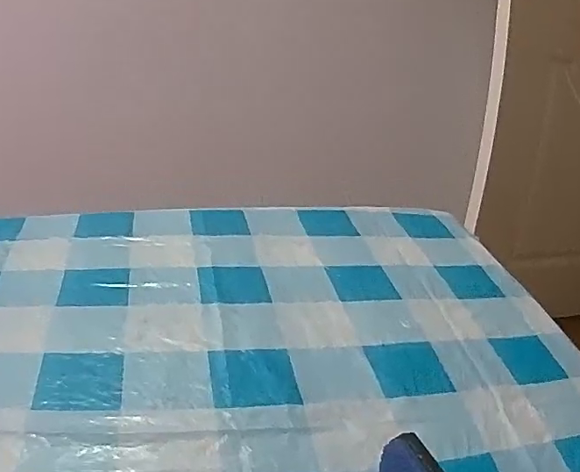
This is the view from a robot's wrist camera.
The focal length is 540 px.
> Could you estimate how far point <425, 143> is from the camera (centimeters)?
It's 161.2 cm away.
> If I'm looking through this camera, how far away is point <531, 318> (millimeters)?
The camera is 456 mm from point <531, 318>.
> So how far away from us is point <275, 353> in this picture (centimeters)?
That's 37.0 cm.
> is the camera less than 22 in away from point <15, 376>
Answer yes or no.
yes
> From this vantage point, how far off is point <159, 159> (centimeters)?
Its depth is about 157.6 cm.
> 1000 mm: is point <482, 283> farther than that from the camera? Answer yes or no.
no
